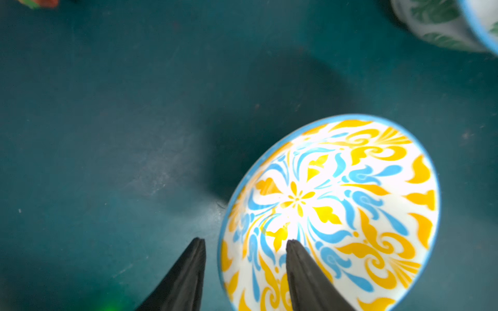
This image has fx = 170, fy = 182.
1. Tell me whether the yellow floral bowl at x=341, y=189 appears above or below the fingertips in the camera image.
above
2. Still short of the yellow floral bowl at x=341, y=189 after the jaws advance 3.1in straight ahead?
no
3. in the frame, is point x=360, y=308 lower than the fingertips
yes
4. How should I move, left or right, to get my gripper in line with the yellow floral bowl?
right
